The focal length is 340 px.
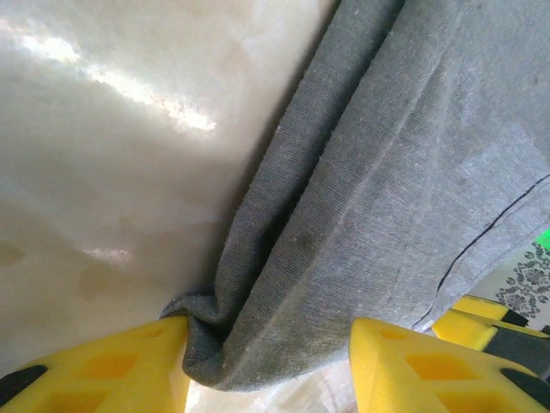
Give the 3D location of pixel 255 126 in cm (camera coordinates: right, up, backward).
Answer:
(-0.3, 1.9, -7.8)

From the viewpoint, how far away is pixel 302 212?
89 mm

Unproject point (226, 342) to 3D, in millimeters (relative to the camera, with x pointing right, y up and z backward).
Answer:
(-12, -37, -93)

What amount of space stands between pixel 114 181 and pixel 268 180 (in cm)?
3.6

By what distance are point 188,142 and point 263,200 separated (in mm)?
25

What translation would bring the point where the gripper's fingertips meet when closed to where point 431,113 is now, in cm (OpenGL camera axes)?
(4.5, 6.1, -0.1)

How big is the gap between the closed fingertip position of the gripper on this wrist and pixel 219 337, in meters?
0.01

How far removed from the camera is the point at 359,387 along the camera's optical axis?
0.09 metres

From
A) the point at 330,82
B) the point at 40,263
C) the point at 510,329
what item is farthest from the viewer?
the point at 510,329

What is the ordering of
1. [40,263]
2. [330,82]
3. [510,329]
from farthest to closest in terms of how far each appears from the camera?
[510,329] → [330,82] → [40,263]

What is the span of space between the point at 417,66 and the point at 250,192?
1.97 inches

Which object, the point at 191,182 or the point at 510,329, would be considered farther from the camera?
the point at 510,329

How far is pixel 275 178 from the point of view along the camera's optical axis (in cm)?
8.4

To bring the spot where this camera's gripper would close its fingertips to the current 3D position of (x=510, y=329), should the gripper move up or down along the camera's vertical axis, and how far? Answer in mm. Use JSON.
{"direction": "down", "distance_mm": 37}

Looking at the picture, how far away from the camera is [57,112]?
0.165 feet

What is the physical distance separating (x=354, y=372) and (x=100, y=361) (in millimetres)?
63

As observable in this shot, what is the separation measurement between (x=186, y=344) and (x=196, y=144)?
0.169ft

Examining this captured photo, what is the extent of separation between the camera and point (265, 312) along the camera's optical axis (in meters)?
0.09

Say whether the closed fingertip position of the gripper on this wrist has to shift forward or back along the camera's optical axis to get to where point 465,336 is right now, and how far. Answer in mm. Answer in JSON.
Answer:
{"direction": "forward", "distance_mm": 114}

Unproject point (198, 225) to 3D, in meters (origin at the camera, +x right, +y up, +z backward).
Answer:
(-0.017, -0.004, -0.081)

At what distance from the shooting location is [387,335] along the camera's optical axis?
79mm

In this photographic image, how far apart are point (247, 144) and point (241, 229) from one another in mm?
22

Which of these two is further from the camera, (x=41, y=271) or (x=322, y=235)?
(x=322, y=235)

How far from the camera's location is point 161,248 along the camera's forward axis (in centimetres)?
7.7

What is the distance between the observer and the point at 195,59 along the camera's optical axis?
0.199ft

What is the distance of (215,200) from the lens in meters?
0.08
